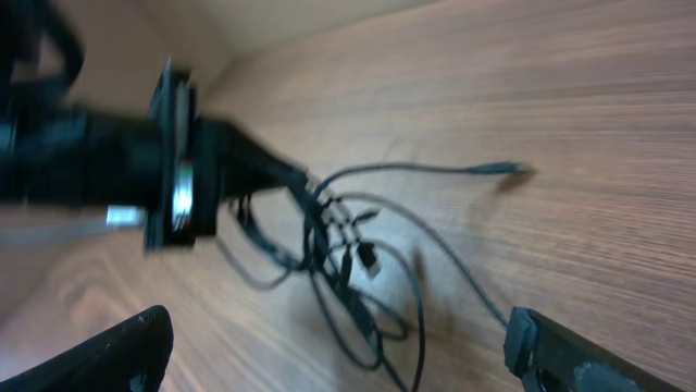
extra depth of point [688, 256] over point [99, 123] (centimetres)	3.3
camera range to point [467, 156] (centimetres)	33.0
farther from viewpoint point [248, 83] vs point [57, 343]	point [248, 83]
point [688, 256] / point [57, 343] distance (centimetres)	69.2
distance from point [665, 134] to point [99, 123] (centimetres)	35.9
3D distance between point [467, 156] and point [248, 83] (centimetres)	55.5
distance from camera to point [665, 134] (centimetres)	25.1
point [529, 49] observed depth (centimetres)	37.5
